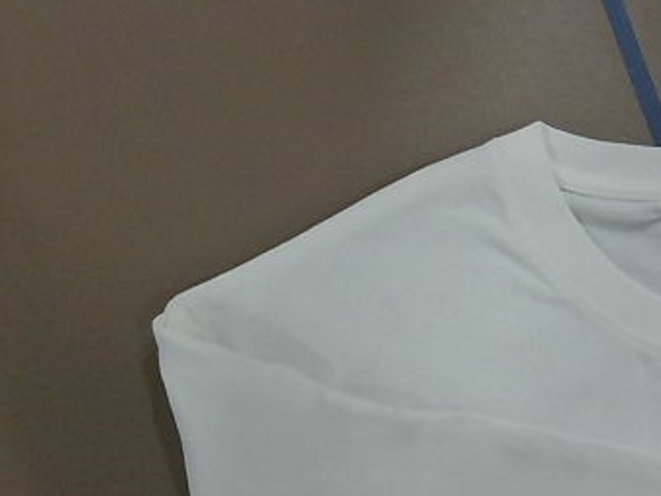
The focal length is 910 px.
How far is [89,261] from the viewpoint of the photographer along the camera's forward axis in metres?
0.382

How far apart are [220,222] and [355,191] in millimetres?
60

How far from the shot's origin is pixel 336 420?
36.6cm

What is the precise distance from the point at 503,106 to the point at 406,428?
0.151 metres

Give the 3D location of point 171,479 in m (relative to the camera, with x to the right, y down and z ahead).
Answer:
(-0.061, 0.089, 0.357)

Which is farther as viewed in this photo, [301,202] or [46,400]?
[301,202]

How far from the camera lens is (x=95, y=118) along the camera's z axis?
1.315ft

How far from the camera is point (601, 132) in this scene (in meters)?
0.411

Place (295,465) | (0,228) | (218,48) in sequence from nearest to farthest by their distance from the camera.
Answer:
(295,465) → (0,228) → (218,48)

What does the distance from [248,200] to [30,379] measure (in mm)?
114

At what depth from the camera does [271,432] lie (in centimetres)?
36.3

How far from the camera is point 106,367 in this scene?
0.368 m

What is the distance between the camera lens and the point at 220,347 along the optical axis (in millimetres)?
371

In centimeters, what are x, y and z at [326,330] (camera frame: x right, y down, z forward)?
(-0.2, 3.4, 37.7)

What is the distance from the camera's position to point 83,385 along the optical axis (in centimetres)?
36.6

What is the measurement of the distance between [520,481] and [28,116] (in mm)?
258

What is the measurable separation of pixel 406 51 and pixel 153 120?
0.120 metres

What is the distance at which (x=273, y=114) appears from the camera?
406 millimetres

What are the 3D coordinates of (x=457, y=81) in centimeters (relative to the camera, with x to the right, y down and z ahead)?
(5.8, -7.7, 41.5)

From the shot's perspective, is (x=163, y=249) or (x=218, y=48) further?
(x=218, y=48)

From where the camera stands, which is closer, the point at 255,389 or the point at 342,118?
the point at 255,389

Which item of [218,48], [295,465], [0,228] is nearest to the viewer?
[295,465]

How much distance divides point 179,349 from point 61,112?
0.395 ft
